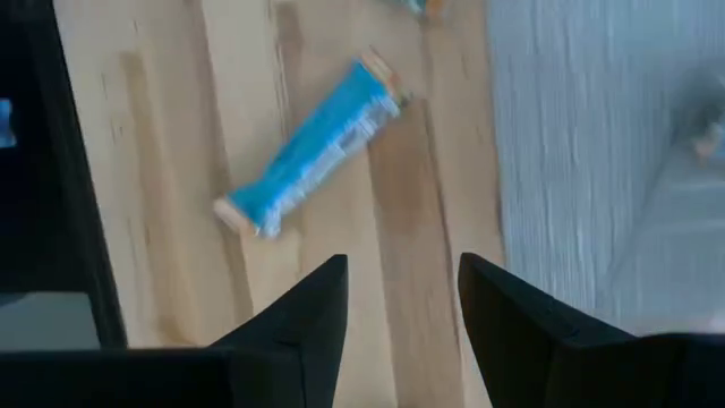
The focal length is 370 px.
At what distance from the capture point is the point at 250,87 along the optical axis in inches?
8.76

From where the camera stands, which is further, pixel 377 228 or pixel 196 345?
pixel 196 345

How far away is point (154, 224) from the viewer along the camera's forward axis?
24.2cm

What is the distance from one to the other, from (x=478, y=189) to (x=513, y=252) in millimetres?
44

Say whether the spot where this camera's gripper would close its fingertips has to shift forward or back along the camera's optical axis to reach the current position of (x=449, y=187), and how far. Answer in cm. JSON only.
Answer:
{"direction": "forward", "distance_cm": 11.1}

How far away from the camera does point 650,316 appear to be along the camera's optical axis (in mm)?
221

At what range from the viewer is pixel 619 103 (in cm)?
20.5

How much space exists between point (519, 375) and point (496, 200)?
160 millimetres

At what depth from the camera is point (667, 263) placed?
0.705 ft

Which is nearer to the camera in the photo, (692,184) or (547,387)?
(547,387)

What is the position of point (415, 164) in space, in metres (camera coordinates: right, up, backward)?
(0.028, 0.023, -0.220)

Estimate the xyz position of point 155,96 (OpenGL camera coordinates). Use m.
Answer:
(-0.134, 0.067, -0.229)

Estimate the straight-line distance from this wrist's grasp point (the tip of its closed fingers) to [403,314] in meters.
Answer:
0.14

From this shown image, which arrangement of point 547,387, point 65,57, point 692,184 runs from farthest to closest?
point 65,57 > point 692,184 > point 547,387

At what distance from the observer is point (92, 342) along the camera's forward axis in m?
0.26

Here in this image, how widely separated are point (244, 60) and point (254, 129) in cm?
4.1

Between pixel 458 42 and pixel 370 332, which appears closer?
pixel 458 42

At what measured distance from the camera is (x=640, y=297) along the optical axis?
220mm

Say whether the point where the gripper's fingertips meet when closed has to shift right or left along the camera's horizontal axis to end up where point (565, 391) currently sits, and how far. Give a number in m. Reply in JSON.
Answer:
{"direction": "right", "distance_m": 0.020}

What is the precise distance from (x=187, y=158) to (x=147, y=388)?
0.734 feet

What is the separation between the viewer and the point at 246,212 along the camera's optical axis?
218mm

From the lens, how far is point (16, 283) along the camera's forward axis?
0.26 meters

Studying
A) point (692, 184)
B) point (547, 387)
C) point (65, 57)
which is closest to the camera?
point (547, 387)

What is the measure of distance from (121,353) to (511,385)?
6.9cm

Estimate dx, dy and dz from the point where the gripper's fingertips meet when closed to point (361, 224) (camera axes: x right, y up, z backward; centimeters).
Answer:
(-1.5, 0.5, -12.0)

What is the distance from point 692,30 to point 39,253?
429 millimetres

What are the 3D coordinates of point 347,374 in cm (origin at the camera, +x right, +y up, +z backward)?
(-1.5, -11.4, -24.5)
